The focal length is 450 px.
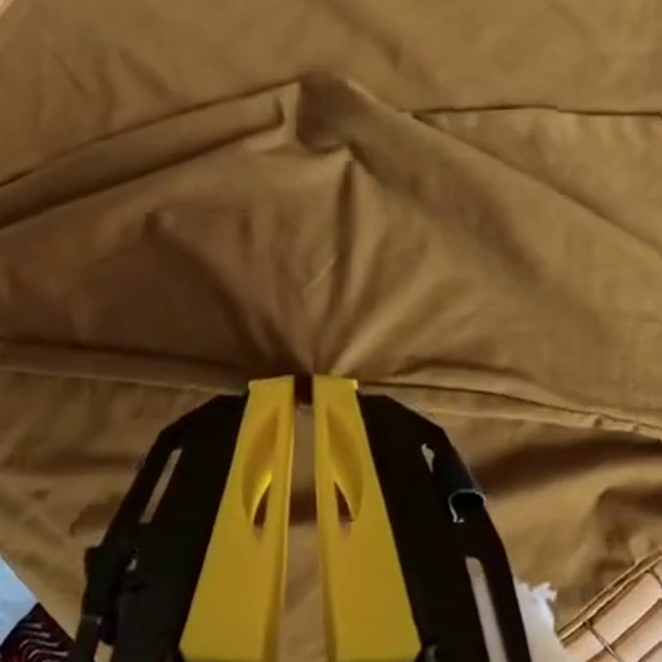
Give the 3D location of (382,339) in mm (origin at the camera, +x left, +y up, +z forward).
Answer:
(-18, -3, 158)

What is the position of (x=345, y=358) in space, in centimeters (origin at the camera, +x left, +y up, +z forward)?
(-0.5, -0.9, 15.8)

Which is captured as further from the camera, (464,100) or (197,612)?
(464,100)

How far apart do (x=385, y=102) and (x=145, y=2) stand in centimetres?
11.7

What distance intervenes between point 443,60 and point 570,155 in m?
0.06

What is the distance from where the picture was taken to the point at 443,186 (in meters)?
0.15

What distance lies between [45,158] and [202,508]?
17.4 centimetres

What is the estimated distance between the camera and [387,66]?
0.15 meters

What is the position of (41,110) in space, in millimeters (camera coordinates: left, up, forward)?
(128, 104, 167)

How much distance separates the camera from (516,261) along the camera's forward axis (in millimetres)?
150

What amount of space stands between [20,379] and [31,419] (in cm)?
1.9

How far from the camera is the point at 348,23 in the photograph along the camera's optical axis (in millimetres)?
152

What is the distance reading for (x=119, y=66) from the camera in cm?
16.2

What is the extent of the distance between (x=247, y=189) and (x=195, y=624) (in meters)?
0.14

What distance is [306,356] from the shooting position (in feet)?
0.52

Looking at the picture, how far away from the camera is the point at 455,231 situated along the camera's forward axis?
0.15 meters

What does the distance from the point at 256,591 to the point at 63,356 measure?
14.7 centimetres

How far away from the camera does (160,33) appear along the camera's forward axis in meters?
0.16

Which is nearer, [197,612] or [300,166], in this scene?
[197,612]

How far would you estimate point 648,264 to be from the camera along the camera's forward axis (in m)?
0.14

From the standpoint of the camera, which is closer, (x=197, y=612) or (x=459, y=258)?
(x=197, y=612)
